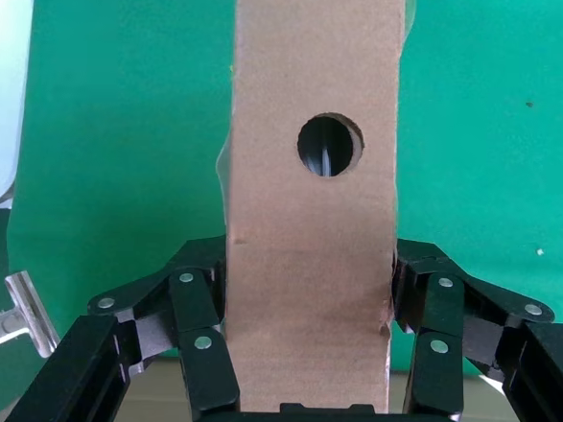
depth at pixel [547, 57] - 401mm
foreground pick, pixel [206, 34] vs pixel [361, 280] - pixel [361, 280]
depth at pixel [111, 72] - 372mm
pixel [80, 11] distance from pixel [517, 139] - 423mm
pixel [517, 139] distance from lens - 401mm
distance from pixel [508, 11] to pixel [206, 34] - 289mm
